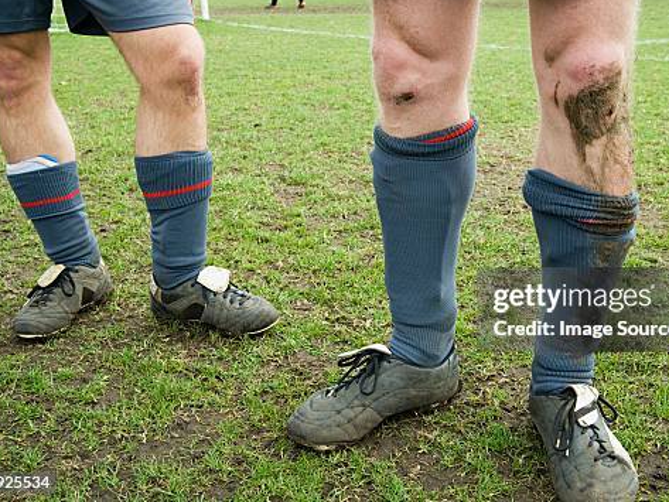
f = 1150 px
[INFO] the grey football boot seen at [369, 396] length (feet): 1
